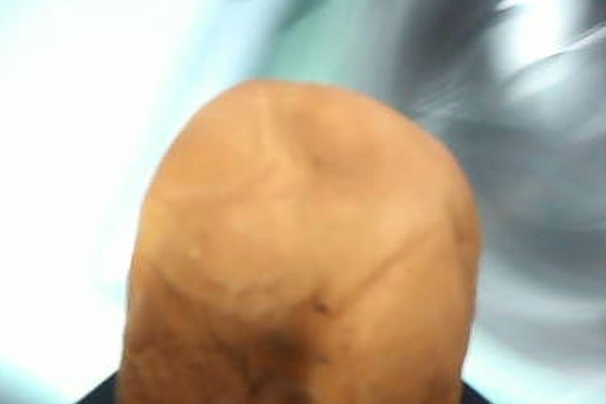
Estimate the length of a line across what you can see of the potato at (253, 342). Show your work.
True span ≈ 4.4 cm
Edge pixels: (126, 328), (462, 365)
Apparent span = √((462 - 126)² + (365 - 328)²) = 338 px
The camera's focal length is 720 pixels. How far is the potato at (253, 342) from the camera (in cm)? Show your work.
Depth = focal length × true span / apparent span = 720 × 4.4 / 338 = 9.4 cm
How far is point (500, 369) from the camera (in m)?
0.263
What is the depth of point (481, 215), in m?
0.251
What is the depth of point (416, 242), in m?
0.091
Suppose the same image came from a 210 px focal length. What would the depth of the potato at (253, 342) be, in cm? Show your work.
Depth = focal length × true span / apparent span = 210 × 4.4 / 338 = 2.7 cm
